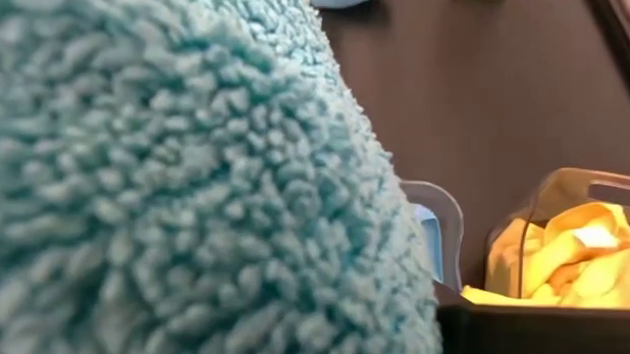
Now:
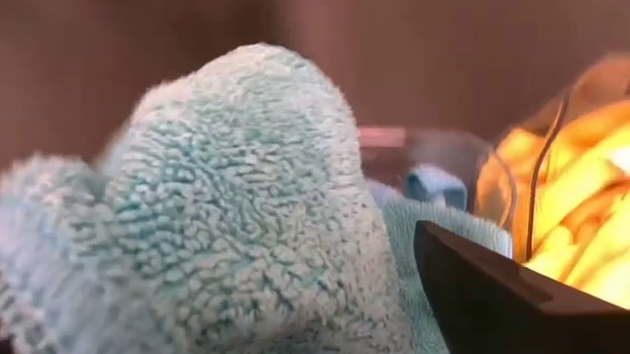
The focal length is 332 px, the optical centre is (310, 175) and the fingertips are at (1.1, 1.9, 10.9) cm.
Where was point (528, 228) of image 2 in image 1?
[522, 284]
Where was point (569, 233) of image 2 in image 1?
[552, 289]
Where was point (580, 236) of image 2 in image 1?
[561, 291]
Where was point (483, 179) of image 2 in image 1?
[494, 253]
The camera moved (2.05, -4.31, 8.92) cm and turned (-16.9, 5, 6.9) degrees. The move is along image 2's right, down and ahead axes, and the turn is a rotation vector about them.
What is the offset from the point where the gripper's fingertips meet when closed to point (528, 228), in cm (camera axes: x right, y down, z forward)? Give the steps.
Same point in image 1: (522, 284)
Lens distortion: small
With the camera's turn undone = (522, 284) rotated by (16.9, -5, -6.9) degrees = (481, 158)
Shift in y = 158 - 228 = -70 px
Pixels from centre = 158 - 175 = -17 px
Depth = (focal length * move down - pixels from centre * move ahead) / shift = (332 * (-4.31) - (-17) * 8.92) / (-70) = (-1430.92 - (-151.64)) / (-70) = -1279.28 / (-70) = 18.3 cm
Right of the camera: about 12.2 cm
Down from the camera: about 2.9 cm
Offset = (right, down, depth) - fingertips = (12.2, 2.9, 18.3) - (1.1, 1.9, 10.9) = (11.1, 1.0, 7.4) cm
Between the fingers? no
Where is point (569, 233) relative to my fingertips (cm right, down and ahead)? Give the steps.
Same point in image 1: (552, 289)
Lens distortion: small
With the camera's turn undone = (552, 289) rotated by (16.9, -5, -6.9) degrees = (507, 159)
Shift in y = 159 - 233 = -74 px
Pixels from centre = 159 - 175 = -16 px
Depth = (focal length * move down - pixels from centre * move ahead) / shift = (332 * (-4.31) - (-16) * 8.92) / (-74) = (-1430.92 - (-142.72)) / (-74) = -1288.2 / (-74) = 17.4 cm
Right of the camera: about 13.8 cm
Down from the camera: about 3.1 cm
Offset = (right, down, depth) - fingertips = (13.8, 3.1, 17.4) - (1.1, 1.9, 10.9) = (12.7, 1.2, 6.5) cm
Between the fingers? no
